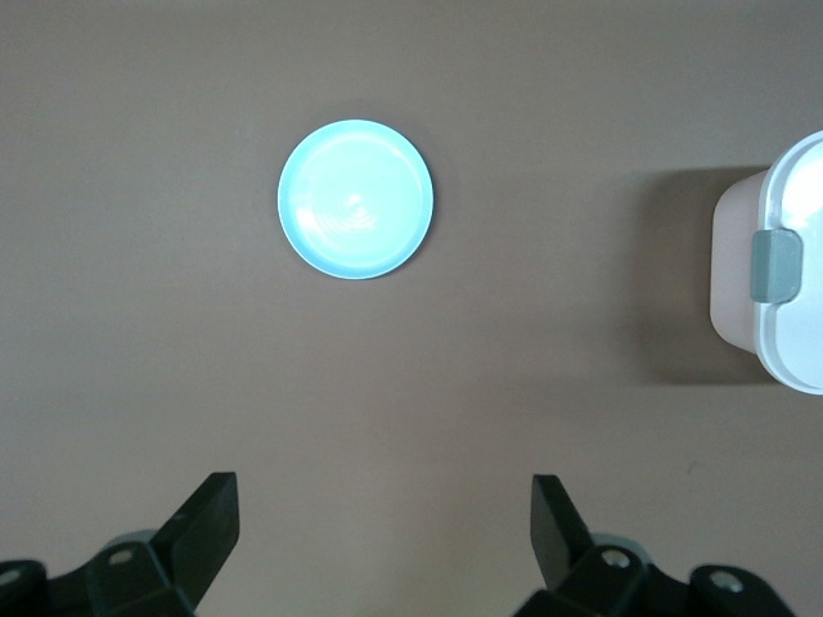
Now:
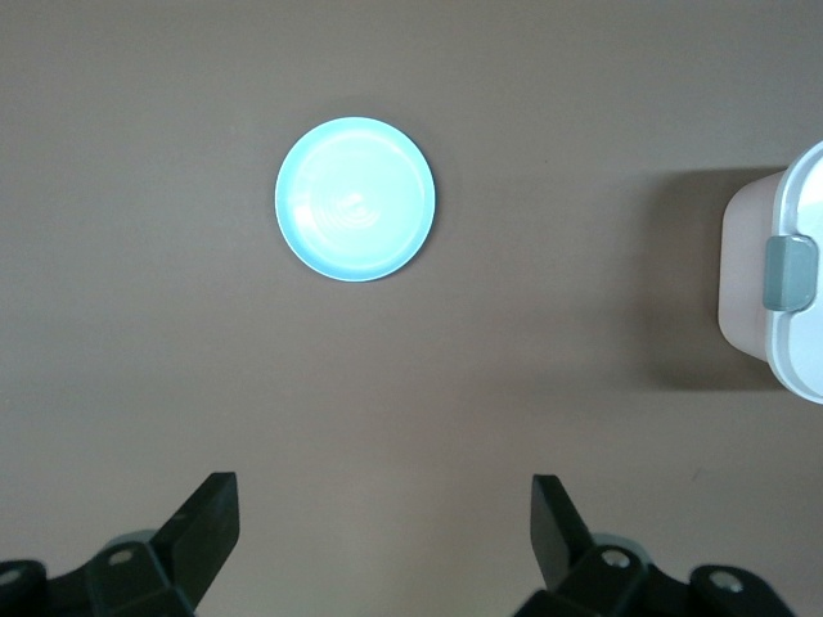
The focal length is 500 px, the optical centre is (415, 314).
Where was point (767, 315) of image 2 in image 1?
[754, 308]
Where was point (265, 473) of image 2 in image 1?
[268, 468]
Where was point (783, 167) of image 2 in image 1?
[769, 165]
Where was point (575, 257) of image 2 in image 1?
[570, 255]
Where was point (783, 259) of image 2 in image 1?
[769, 252]
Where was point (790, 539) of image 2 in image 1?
[784, 530]
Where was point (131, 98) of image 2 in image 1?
[138, 103]
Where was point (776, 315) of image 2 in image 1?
[763, 307]
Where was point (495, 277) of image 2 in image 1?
[492, 274]
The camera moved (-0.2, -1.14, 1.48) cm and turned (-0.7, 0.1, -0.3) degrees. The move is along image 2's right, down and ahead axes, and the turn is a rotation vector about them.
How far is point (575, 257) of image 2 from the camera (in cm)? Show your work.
Same point in image 1: (570, 255)
Lens distortion: small
Without the rotation = (570, 255) rotated by (0.7, -0.1, 0.3) degrees = (570, 250)
Disparity in y = 250 - 257 = -7 px, too small to triangulate
Estimated depth ≈ 58.0 cm
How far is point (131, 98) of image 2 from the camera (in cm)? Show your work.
Same point in image 1: (138, 103)
Lens distortion: small
Without the rotation = (138, 103) rotated by (0.7, -0.1, 0.3) degrees = (137, 94)
Disparity in x = 137 - 131 = 6 px, too small to triangulate
Estimated depth ≈ 58.6 cm
